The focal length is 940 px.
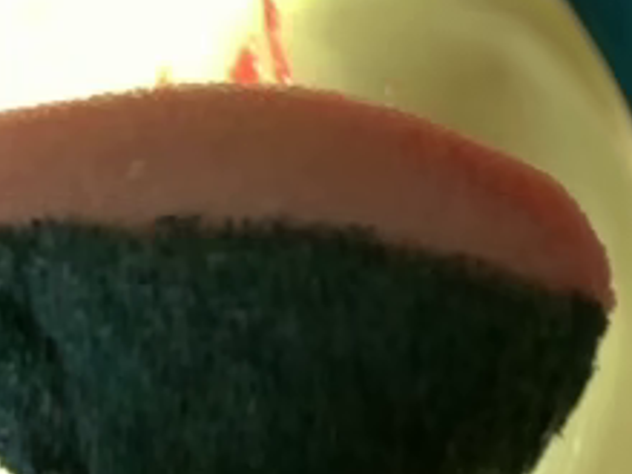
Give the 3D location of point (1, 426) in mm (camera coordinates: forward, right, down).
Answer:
(74, -26, 15)

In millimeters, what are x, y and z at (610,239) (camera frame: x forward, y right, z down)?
(155, 47, 1)

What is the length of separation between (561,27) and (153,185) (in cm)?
9.8

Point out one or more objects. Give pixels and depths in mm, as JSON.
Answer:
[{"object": "sponge", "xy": [248, 354], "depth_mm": 69}]

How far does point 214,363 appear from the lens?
2.72 inches

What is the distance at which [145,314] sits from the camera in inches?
2.69

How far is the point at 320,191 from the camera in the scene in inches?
2.78

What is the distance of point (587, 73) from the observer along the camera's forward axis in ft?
0.49

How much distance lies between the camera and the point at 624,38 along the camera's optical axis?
0.15 metres

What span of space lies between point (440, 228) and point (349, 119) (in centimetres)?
1.2

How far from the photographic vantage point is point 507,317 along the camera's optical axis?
0.07 meters

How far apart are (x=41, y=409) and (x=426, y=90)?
0.10 m

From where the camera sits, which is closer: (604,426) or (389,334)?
(389,334)

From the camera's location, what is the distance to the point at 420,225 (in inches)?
2.81

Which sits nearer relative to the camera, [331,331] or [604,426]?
[331,331]

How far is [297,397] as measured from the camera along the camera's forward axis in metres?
0.07

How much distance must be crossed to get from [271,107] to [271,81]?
91 millimetres
